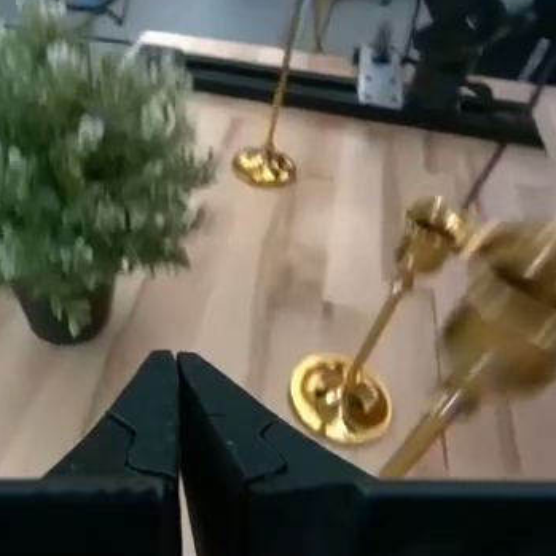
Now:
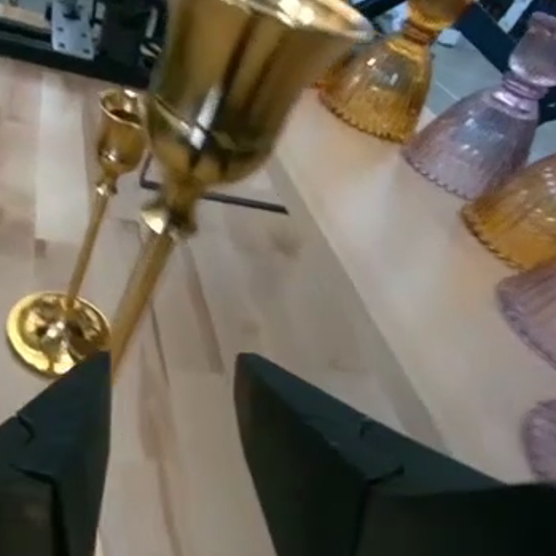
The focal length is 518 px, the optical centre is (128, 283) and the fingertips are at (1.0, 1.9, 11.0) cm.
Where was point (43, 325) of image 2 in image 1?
[323, 388]
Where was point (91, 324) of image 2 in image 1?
[371, 398]
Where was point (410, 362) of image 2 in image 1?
out of view
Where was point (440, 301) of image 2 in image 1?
out of view
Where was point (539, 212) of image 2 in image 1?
out of view
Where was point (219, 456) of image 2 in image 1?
out of view
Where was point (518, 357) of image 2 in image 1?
out of view
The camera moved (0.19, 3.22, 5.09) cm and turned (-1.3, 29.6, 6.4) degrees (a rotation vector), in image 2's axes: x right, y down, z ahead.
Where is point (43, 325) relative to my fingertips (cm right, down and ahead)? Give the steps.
Same point in image 1: (323, 388)
Lens distortion: small
Without the rotation = (323, 388) rotated by (1.3, -29.6, -6.4) degrees = (56, 364)
Parallax in y = 364 - 325 = 39 px
Pixels from centre = 364 - 283 = 81 px
Depth = (focal length * move down - pixels from centre * move ahead) / parallax = (518 * 3.22 - 81 * 5.09) / 39 = (1667.96 - 412.29) / 39 = 1255.67 / 39 = 32.2 cm
Right of the camera = (x - centre x) * depth / focal length = (43 - 128) * 32.2 / 518 = -5.3 cm
Down from the camera = (y - centre y) * depth / focal length = (325 - 283) * 32.2 / 518 = 2.6 cm
From the fingertips = (right, down, depth) - fingertips = (-5.3, 2.6, 32.2) - (1.0, 1.9, 11.0) = (-6.3, 0.7, 21.2) cm
Between the fingers? no
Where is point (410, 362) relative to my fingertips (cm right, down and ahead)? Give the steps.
Same point in image 1: out of view, so can't triangulate
Depth by eye ~ 17.3 cm
Right of the camera = (x - centre x) * depth / focal length = (410 - 128) * 17.3 / 518 = 9.4 cm
Down from the camera = (y - centre y) * depth / focal length = (362 - 283) * 17.3 / 518 = 2.6 cm
From the fingertips = (right, down, depth) - fingertips = (9.4, 2.6, 17.3) - (1.0, 1.9, 11.0) = (8.4, 0.7, 6.3) cm
Between the fingers? no
